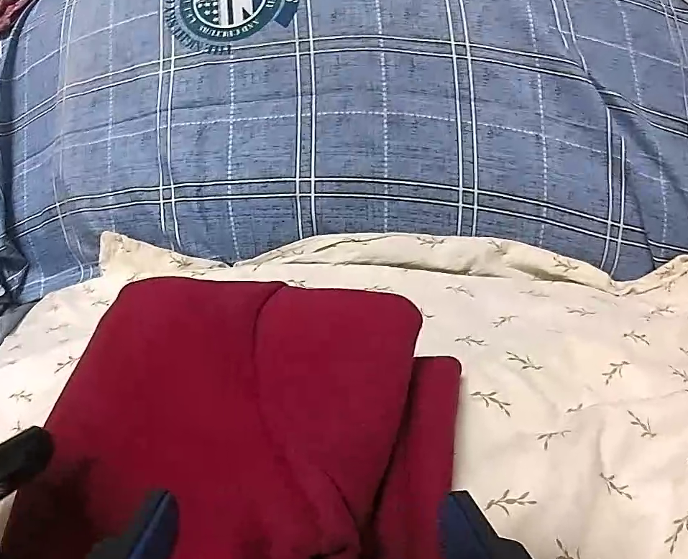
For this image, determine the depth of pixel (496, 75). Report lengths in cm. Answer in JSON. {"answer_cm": 39.2}
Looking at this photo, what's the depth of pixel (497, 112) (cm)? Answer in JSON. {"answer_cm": 39.8}
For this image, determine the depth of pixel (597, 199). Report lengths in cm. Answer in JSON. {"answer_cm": 38.5}
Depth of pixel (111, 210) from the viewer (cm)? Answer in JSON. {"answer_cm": 45.5}
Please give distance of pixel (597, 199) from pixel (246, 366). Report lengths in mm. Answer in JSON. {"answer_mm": 371}
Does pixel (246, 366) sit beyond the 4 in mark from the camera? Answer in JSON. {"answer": true}
